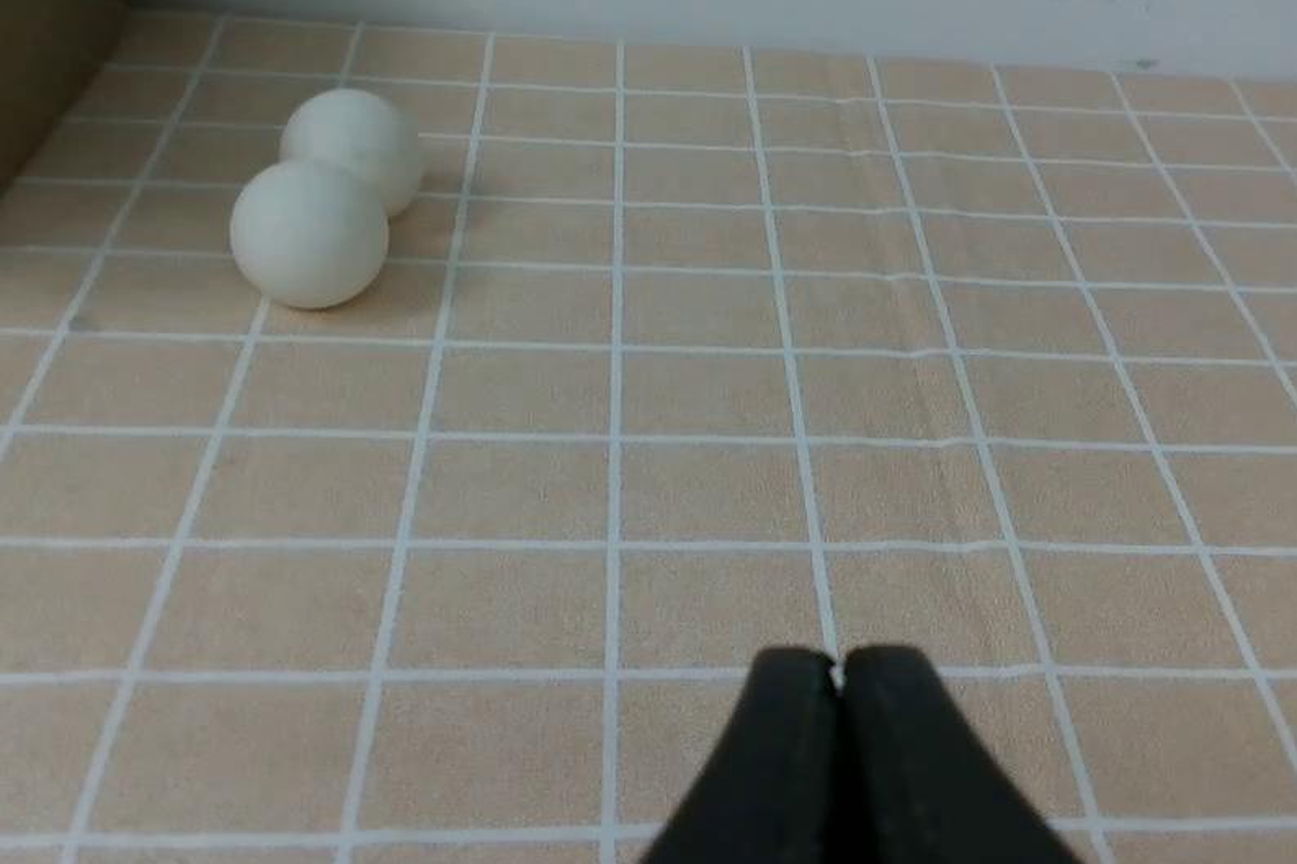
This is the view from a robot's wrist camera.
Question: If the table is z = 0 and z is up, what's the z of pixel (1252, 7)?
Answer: Around 1.1 inches.

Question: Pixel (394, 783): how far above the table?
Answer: Around 0.0 inches.

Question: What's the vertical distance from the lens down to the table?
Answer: Around 9.5 inches.

